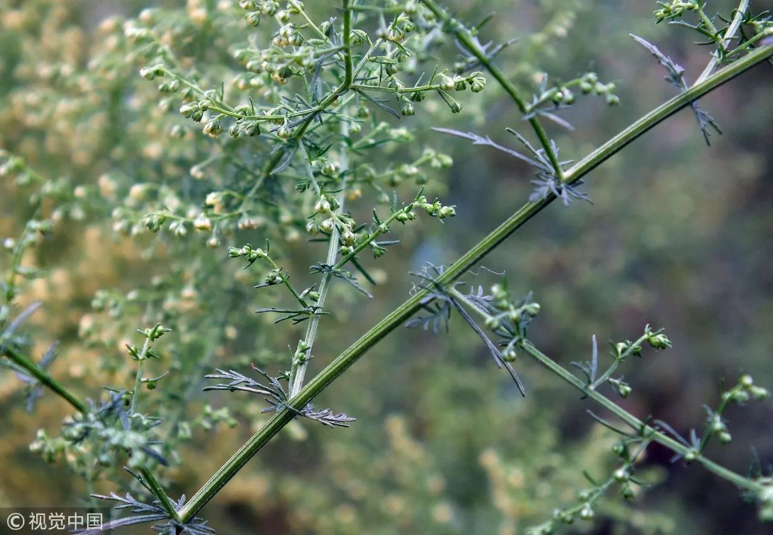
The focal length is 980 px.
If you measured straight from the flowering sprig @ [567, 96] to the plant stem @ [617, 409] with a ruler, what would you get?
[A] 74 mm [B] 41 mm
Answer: B
